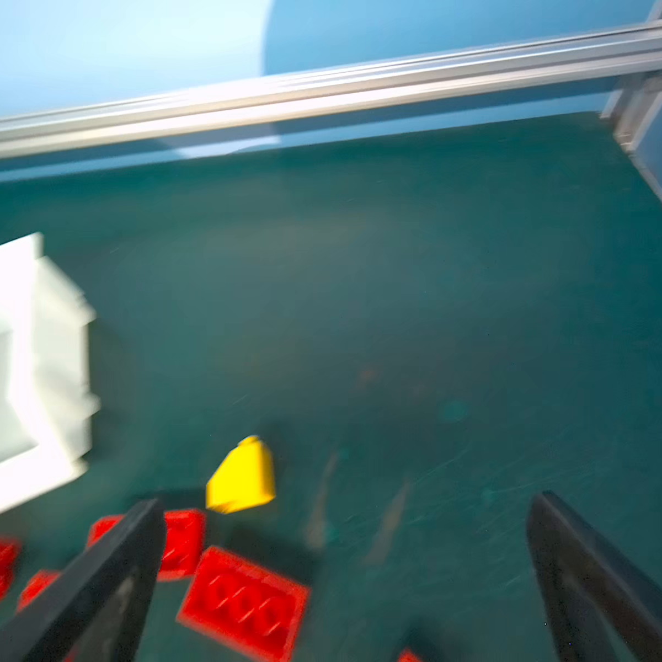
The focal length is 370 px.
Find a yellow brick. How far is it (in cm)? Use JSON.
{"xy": [241, 474], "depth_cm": 23.7}
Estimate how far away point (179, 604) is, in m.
0.231
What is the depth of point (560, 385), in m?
0.276
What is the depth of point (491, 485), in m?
0.246
